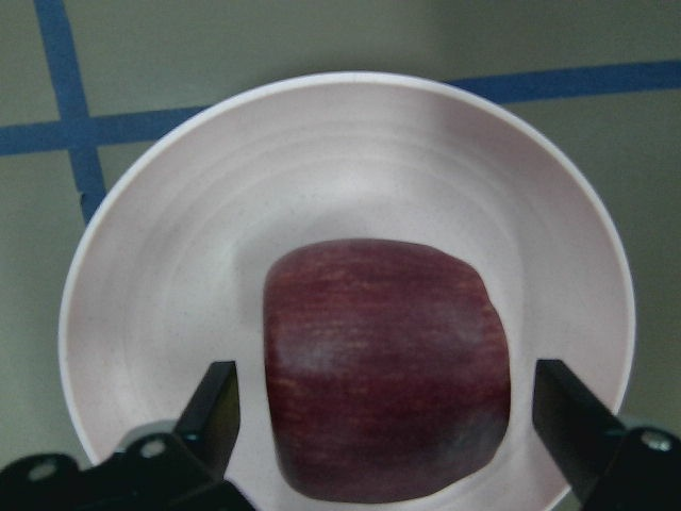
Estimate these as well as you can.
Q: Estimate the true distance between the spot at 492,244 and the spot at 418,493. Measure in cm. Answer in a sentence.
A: Taking depth into account, the spot at 492,244 and the spot at 418,493 are 9.5 cm apart.
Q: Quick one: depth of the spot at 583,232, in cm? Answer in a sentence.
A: The z-distance from the camera to the spot at 583,232 is 16.8 cm.
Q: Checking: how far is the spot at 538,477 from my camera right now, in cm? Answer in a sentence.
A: The camera is separated from the spot at 538,477 by 19.7 cm.
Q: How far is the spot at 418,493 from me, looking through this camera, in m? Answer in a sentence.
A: In this image, the depth of the spot at 418,493 is roughly 0.128 m.
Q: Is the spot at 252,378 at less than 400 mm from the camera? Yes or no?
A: Yes
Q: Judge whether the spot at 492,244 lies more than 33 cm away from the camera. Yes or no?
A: No
